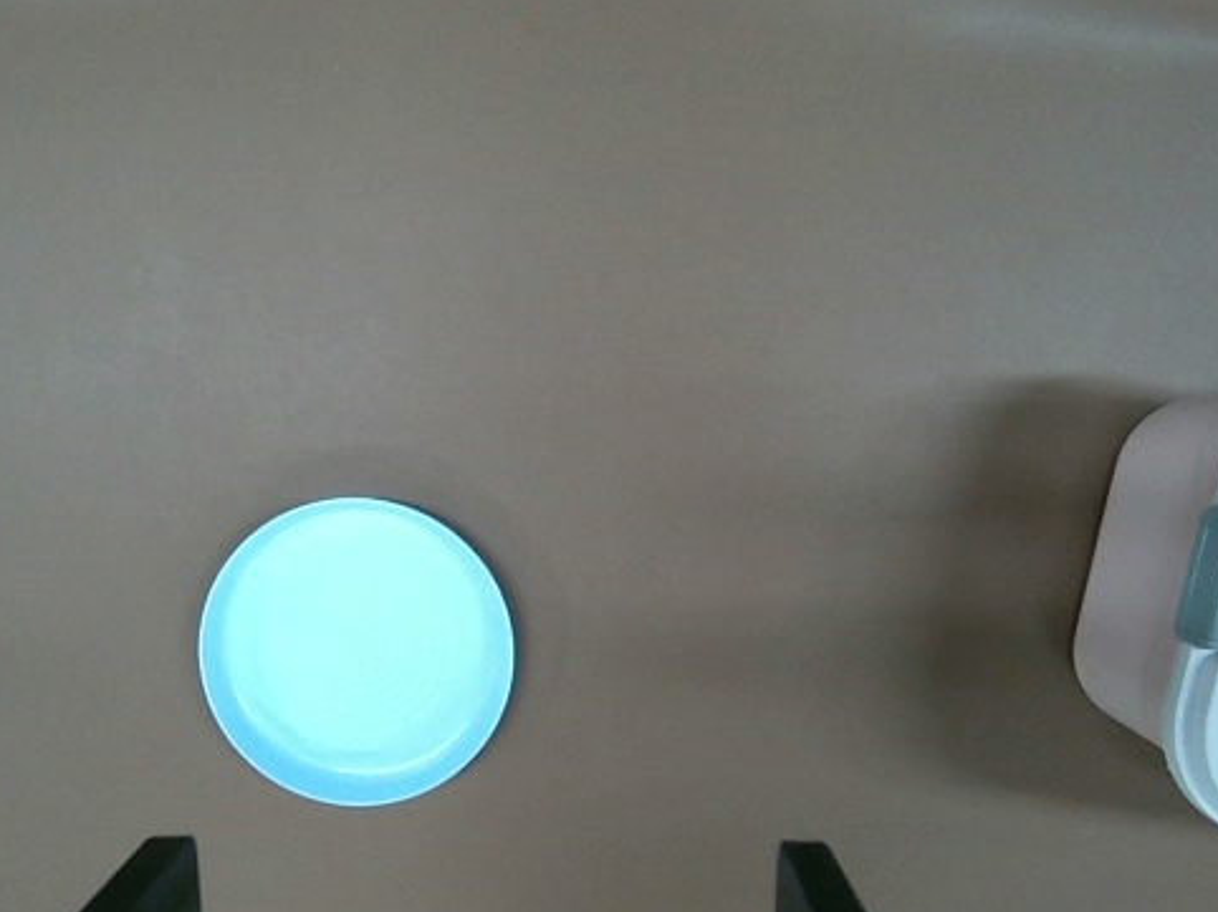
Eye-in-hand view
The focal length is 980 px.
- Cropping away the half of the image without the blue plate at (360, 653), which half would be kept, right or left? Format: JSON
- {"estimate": "left"}
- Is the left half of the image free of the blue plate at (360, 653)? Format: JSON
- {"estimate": "no"}
